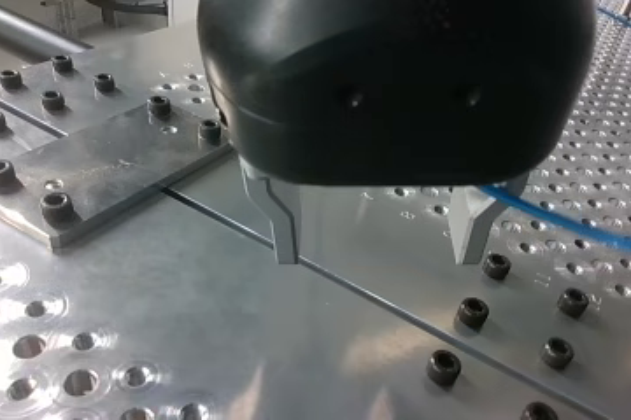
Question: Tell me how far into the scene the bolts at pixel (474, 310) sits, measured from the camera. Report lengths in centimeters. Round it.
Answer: 19 centimeters

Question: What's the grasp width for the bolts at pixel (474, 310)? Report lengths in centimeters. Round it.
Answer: 1 centimeter

